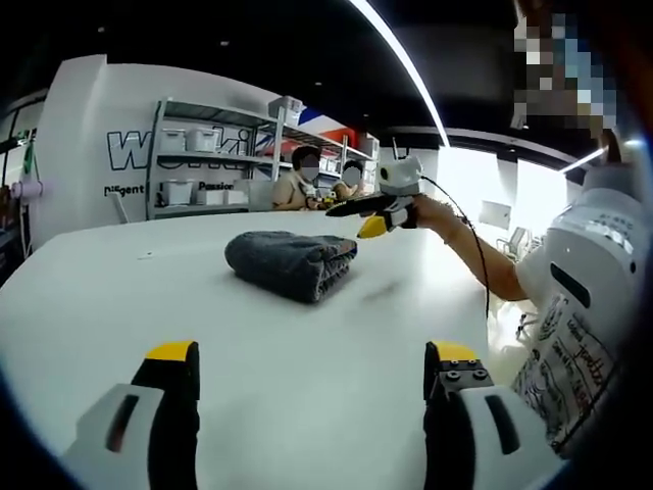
**Question:** How long would a straight line from the spot at <143, 259> to the spot at <184, 296> be, in m? Digits only.
**Answer:** 0.22

**Question:** Tell me if the spot at <184, 296> is nearer to the camera than 0.49 m.
**Answer:** yes

**Question:** Give the depth of the spot at <264, 135> relative to the camera. Answer in m. Digits only.
**Answer:** 3.06

**Question:** How far is the spot at <253, 126> from the spot at <230, 150>, in m? Digits only.
**Answer:** 0.51

